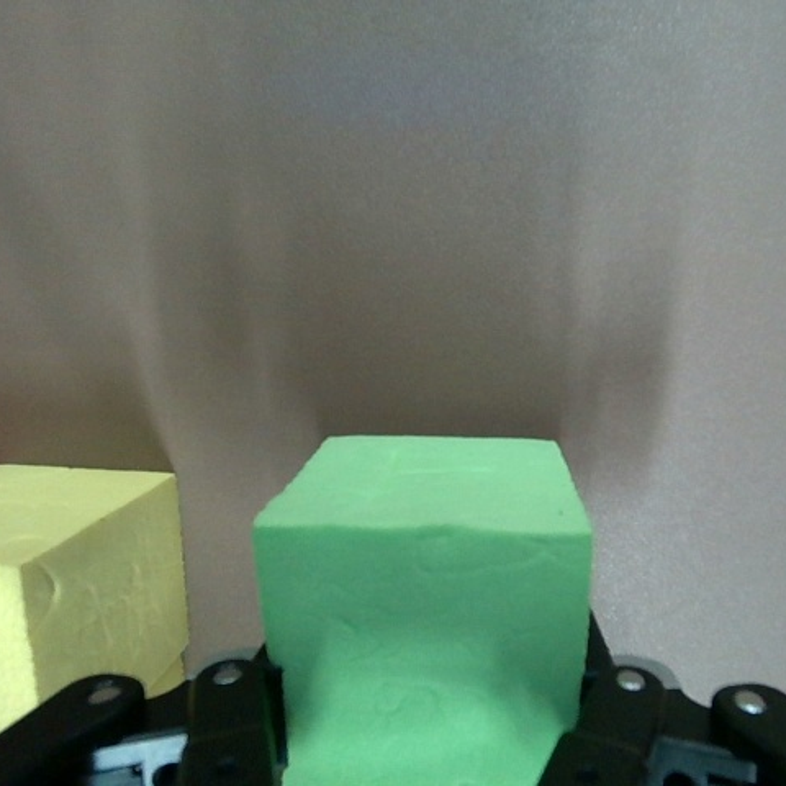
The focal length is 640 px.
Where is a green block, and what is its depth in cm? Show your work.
Location: (423, 560)
Endpoints: (262, 611), (587, 611)
Apparent span = 587 − 262 = 325 px
True span ≈ 5.7 cm
Depth = focal length × true span / apparent span = 640 × 5.7 / 325 = 11.2 cm
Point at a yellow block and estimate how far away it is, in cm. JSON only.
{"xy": [71, 572], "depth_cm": 15.1}
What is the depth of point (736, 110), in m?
0.163
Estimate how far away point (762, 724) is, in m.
0.100
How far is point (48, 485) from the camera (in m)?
0.182
